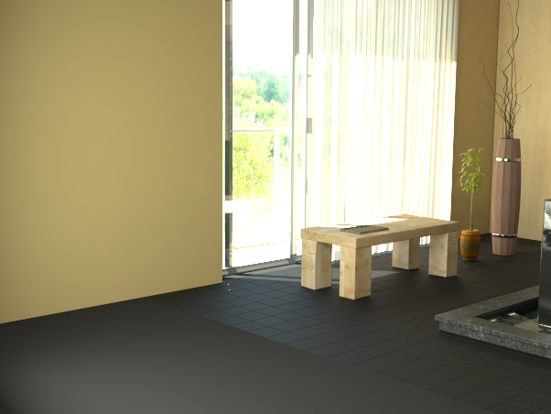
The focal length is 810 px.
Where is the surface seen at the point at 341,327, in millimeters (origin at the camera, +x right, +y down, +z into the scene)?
(375, 679, 4564)

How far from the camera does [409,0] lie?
6.61 meters

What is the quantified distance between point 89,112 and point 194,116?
75cm

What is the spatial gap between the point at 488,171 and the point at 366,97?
1.96 metres

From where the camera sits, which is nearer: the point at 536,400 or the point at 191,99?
the point at 536,400

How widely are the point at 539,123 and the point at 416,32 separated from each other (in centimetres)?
155

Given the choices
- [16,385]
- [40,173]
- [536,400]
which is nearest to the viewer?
[536,400]

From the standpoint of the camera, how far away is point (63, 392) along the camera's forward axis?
358 centimetres

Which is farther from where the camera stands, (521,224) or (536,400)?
(521,224)

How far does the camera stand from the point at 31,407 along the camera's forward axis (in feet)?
11.2

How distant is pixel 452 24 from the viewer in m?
7.04

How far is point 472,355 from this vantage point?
13.3 feet

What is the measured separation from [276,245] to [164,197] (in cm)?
123

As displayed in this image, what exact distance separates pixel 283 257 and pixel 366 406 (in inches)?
115

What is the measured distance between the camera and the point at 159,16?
511 centimetres

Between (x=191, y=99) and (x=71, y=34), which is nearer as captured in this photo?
(x=71, y=34)

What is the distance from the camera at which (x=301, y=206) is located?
6376mm

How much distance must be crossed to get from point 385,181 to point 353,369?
3.02 metres

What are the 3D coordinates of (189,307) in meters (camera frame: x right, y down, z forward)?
(-0.52, 0.61, 5.00)

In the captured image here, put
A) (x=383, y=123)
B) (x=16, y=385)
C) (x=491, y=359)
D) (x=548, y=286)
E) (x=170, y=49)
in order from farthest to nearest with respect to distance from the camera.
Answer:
1. (x=383, y=123)
2. (x=170, y=49)
3. (x=548, y=286)
4. (x=491, y=359)
5. (x=16, y=385)

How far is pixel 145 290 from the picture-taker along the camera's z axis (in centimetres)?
526

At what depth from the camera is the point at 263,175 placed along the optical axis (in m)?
6.04

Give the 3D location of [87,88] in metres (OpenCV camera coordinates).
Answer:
(-1.09, -0.69, 4.84)
